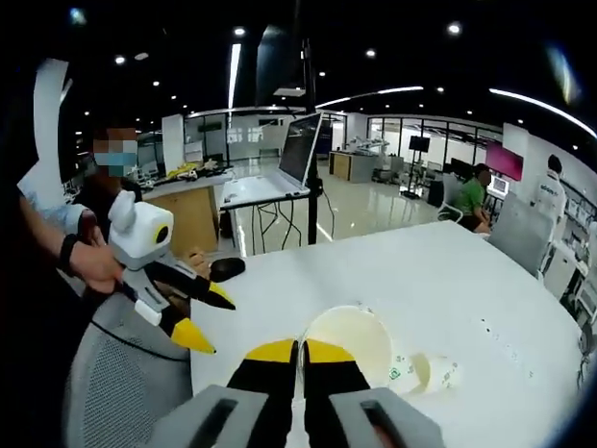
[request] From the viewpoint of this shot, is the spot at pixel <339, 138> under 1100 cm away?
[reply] yes
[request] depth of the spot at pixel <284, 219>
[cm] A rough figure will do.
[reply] Looks like 264 cm.
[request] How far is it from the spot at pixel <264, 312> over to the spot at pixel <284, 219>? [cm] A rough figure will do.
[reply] Approximately 228 cm.
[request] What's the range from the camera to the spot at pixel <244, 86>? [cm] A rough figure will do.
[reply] I'd say 394 cm.
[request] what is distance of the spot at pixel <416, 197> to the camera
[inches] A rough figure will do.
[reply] About 147 in from the camera.
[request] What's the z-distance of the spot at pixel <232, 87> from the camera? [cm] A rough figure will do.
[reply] 368 cm, roughly.
